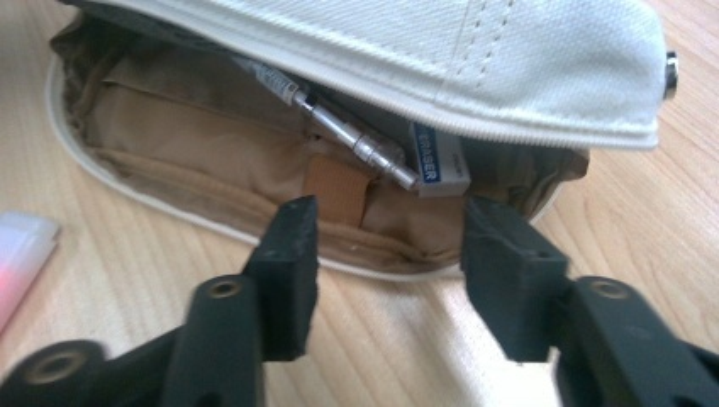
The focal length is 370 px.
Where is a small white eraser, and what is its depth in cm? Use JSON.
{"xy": [443, 170], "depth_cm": 13.8}
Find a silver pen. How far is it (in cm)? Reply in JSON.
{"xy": [380, 156], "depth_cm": 14.3}
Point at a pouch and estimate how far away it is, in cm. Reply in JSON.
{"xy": [529, 77], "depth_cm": 8.8}
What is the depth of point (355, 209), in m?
0.142
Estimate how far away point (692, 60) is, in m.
0.179
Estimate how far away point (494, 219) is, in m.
0.088
